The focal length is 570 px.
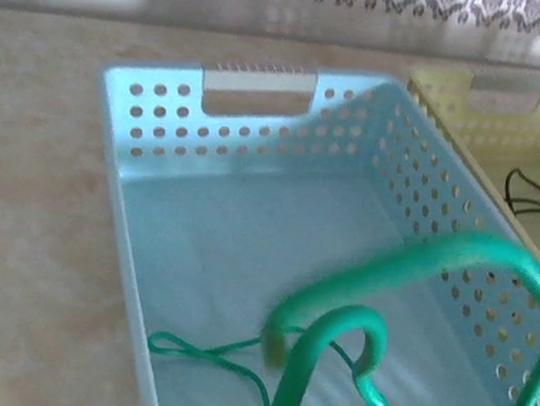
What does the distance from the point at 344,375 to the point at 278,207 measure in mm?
139

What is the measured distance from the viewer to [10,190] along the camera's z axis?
1.253 feet

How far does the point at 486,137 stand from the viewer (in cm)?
49.0

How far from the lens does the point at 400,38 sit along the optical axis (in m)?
0.660

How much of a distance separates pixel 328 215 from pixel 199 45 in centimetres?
25.1

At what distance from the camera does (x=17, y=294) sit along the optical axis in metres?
0.323

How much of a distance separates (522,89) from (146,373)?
0.401 meters

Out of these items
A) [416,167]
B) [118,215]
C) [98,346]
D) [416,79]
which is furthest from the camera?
[416,79]

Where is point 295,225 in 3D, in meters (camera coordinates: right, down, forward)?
(0.019, 0.016, 0.398)

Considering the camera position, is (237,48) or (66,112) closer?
(66,112)

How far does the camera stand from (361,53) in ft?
2.046

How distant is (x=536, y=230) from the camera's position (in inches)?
17.45

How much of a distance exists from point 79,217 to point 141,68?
0.334ft

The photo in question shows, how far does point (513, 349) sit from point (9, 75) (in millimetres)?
423

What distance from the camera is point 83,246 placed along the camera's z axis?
1.173 ft

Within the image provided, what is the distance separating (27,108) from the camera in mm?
448

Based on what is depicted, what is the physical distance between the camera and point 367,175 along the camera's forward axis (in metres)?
0.447

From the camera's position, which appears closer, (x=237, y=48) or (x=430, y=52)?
(x=237, y=48)

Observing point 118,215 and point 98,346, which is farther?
point 98,346

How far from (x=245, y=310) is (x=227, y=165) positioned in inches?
4.96

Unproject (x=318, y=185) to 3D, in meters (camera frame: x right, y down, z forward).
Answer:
(0.038, -0.013, 0.435)

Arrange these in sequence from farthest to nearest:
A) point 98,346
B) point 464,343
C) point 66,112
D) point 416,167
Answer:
point 66,112 → point 416,167 → point 464,343 → point 98,346

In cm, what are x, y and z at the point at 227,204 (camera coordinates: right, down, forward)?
(-2.9, 0.1, 40.2)
